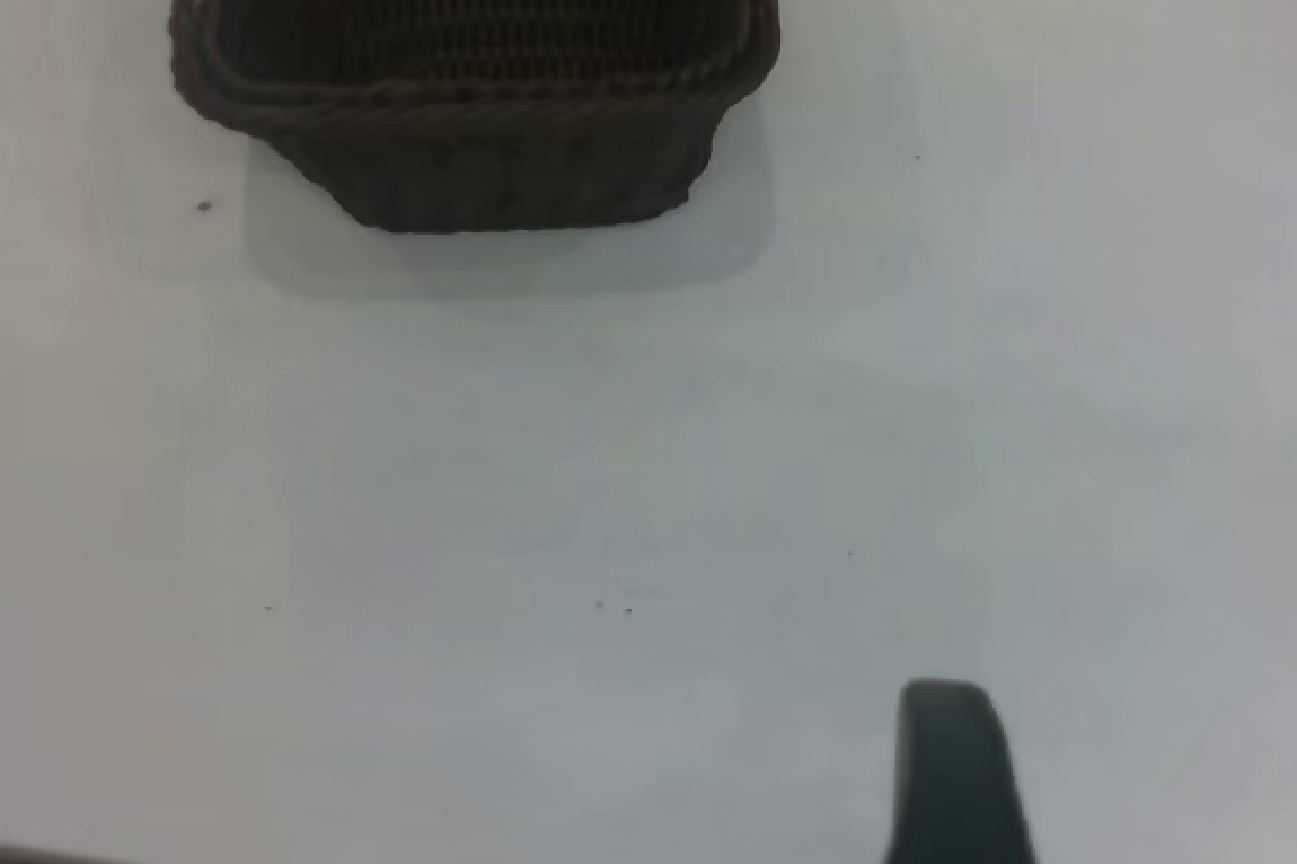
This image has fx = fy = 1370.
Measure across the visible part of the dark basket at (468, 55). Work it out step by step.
Physical size ≈ 18.7 cm
Opposite edges: (174, 58), (774, 58)
Size in the image = 774 − 174 = 600 px
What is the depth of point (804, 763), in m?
0.43
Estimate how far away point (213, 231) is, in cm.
52.5
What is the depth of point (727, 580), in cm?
46.3
